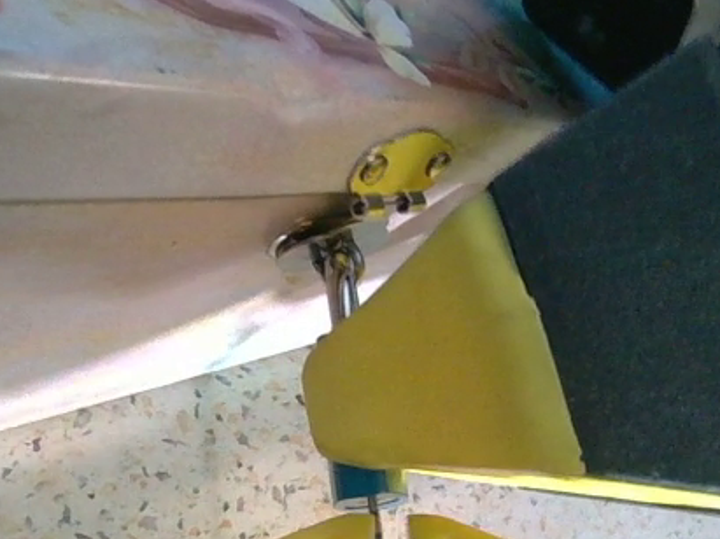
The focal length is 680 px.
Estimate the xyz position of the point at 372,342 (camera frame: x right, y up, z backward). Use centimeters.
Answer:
(0.2, -1.0, -9.6)

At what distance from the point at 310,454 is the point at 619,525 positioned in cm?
11.0

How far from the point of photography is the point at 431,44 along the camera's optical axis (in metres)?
0.114

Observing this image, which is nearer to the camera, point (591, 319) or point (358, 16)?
point (591, 319)

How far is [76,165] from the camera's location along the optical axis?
7.3 cm

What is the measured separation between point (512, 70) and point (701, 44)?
51mm

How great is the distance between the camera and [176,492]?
13.4 centimetres

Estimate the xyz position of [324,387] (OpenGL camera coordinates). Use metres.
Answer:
(-0.005, -0.018, -0.103)

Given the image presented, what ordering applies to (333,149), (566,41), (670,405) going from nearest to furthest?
(670,405), (333,149), (566,41)

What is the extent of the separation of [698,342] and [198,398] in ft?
0.353

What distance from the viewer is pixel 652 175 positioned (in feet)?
0.259

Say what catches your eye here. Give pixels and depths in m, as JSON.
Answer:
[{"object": "padlock", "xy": [356, 487], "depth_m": 0.099}, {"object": "hasp", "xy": [400, 172], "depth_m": 0.113}]

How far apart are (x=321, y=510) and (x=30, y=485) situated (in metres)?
0.060

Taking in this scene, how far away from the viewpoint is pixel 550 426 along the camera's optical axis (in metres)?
0.076

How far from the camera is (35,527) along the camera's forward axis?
0.116 metres

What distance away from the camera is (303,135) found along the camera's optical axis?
3.56 inches

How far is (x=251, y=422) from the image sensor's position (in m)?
0.154

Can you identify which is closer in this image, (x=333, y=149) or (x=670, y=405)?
(x=670, y=405)
